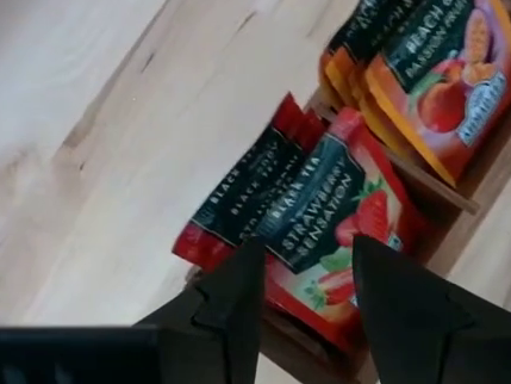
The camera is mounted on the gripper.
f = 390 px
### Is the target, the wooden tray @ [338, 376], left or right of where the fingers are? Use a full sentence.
The lateral correction needed for the wooden tray @ [338, 376] is to the right.

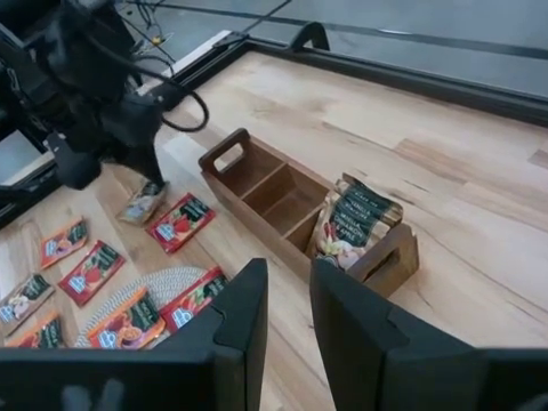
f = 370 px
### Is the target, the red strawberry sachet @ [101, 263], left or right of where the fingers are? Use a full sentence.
The lateral correction needed for the red strawberry sachet @ [101, 263] is to the left.

